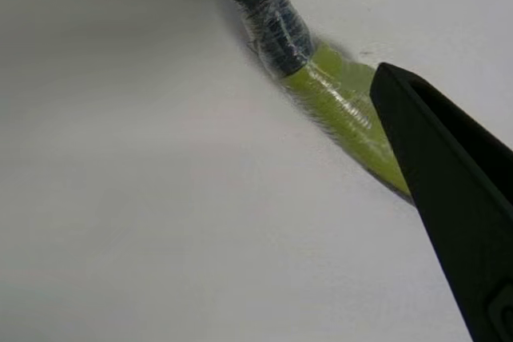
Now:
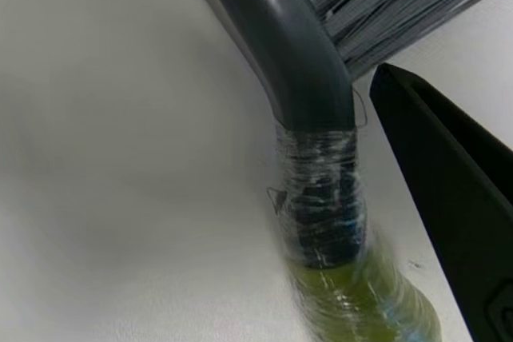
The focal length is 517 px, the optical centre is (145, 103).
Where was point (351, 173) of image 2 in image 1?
[286, 8]
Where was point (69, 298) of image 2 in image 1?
[159, 173]
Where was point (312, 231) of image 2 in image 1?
[278, 53]
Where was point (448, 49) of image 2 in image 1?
out of view
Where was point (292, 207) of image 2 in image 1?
[262, 45]
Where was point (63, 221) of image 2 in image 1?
[134, 126]
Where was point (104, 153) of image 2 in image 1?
[141, 72]
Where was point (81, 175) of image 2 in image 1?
[133, 92]
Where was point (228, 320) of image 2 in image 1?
[264, 142]
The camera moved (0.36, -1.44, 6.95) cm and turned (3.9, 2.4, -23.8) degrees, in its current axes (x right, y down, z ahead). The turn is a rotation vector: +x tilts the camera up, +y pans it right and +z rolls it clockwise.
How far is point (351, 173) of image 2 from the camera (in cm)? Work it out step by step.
In image 1: (286, 8)
Lens distortion: small
Corrected for the turn = (286, 8) rotated by (-3.9, -2.4, 23.8) degrees = (281, 103)
Shift in x = 281 - 351 = -70 px
Pixels from centre = 281 - 145 = 136 px
Depth = (focal length * move right - pixels from centre * move ahead) / shift = (517 * 0.36 - 136 * 6.95) / (-70) = (186.12 - 945.2) / (-70) = -759.08 / (-70) = 10.8 cm
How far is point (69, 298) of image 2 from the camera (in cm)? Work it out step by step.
In image 1: (159, 173)
Lens distortion: small
Corrected for the turn = (159, 173) rotated by (-3.9, -2.4, 23.8) degrees = (101, 204)
Shift in y = 204 - 298 = -94 px
Pixels from centre = 204 - 103 = 101 px
Depth = (focal length * move down - pixels from centre * move ahead) / shift = (517 * (-1.44) - 101 * 6.95) / (-94) = (-744.48 - 701.95) / (-94) = -1446.43 / (-94) = 15.4 cm
